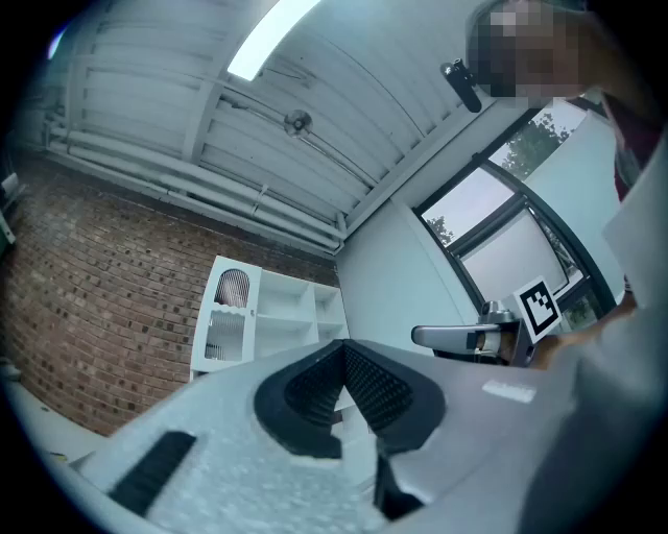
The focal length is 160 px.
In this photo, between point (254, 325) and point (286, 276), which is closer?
point (254, 325)

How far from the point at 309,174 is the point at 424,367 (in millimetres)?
1758

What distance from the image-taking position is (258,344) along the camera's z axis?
36.91 inches

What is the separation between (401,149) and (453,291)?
57.63 inches

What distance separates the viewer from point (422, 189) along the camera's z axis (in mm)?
1473

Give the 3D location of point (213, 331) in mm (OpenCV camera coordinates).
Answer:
(-763, 411, 781)

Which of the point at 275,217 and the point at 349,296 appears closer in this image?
the point at 275,217

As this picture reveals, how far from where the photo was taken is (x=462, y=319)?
834mm

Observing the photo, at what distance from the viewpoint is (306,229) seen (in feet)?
5.169

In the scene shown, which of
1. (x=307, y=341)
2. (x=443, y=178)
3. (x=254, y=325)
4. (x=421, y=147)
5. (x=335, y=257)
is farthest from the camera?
(x=335, y=257)

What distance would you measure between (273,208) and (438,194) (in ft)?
5.571

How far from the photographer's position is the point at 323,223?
61.03 inches

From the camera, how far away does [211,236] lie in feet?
3.844

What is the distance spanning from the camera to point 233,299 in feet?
2.546

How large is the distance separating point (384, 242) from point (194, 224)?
182.3cm

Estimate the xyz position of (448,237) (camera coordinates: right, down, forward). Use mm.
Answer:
(1060, -264, 1309)

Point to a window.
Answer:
[491, 214]

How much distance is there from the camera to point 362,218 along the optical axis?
1797mm
